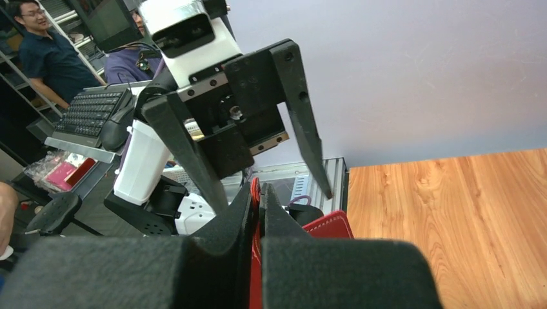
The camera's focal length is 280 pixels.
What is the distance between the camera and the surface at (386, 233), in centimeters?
Maybe 55.4 centimeters.
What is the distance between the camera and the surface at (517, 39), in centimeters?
Maybe 48.6 centimeters.
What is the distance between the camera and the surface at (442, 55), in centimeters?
Maybe 53.4 centimeters.
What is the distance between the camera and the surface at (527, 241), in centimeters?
Maybe 45.1 centimeters.
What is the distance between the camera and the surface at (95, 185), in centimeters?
Maybe 311.6 centimeters.
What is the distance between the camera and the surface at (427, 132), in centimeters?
Maybe 64.5 centimeters.
